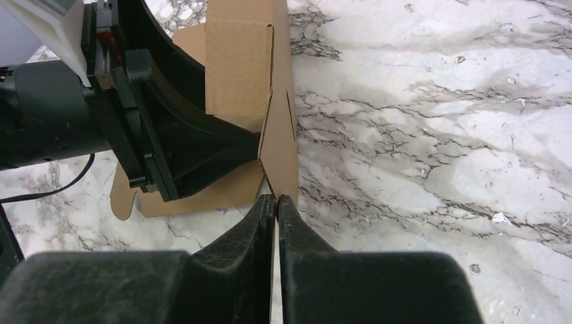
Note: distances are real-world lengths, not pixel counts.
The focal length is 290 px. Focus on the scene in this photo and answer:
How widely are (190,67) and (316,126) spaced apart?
116 mm

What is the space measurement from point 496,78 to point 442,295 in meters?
0.258

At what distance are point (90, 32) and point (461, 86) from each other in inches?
9.99

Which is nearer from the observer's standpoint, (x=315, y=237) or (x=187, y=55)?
(x=315, y=237)

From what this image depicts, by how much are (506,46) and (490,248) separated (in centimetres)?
16.2

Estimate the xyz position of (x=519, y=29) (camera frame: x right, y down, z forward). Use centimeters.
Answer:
(18.8, -10.9, 23.6)

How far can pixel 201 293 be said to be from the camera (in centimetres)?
3.7

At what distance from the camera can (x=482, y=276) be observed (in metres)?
0.182

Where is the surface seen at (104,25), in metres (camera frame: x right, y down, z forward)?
(-0.091, -0.069, 0.145)

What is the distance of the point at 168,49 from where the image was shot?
7.80 inches

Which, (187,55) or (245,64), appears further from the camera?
(187,55)

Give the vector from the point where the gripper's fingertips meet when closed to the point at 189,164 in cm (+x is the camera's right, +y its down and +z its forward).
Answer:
(-5.9, -1.8, 4.2)

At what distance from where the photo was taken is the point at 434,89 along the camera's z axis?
9.49 inches

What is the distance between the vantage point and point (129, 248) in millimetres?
289

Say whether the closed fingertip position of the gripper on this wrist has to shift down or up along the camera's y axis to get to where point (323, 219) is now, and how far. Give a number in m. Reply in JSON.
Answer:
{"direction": "down", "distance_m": 0.025}

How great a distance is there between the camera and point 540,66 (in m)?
0.219

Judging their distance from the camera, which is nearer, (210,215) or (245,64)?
(245,64)

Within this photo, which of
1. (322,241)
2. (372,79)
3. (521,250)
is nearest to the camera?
(322,241)

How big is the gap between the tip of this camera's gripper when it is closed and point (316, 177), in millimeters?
103

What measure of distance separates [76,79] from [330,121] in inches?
7.34

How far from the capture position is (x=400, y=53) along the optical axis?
26.6 centimetres

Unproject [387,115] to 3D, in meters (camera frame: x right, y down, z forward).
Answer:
(0.084, -0.040, 0.246)

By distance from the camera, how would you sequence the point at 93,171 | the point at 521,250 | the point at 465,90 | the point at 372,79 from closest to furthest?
the point at 521,250, the point at 465,90, the point at 372,79, the point at 93,171

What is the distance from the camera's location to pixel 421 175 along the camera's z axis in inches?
8.60

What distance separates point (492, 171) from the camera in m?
0.203

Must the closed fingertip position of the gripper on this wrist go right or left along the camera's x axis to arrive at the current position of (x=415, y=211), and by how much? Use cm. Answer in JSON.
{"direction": "right", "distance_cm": 9.7}

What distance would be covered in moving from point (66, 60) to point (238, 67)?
0.244ft
